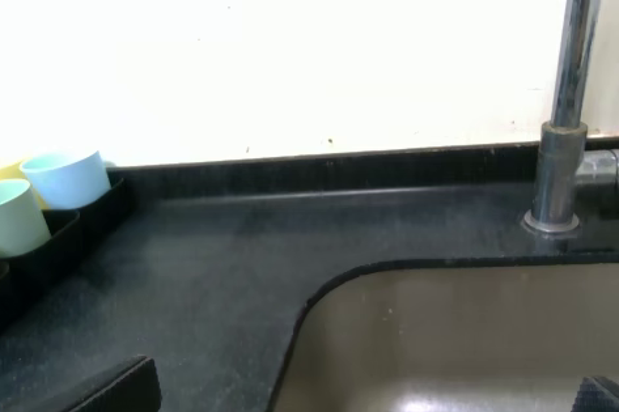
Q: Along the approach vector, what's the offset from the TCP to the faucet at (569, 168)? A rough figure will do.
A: The approach depth from the fingertips to the faucet at (569, 168) is about 29 centimetres.
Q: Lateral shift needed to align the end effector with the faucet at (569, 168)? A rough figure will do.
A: The off-center distance of the faucet at (569, 168) from the gripper centerline is 17 centimetres to the right.
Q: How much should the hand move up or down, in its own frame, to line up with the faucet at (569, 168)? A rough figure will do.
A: For the arm to point straight at the faucet at (569, 168), its up/down shift in the gripper frame is 4 centimetres down.
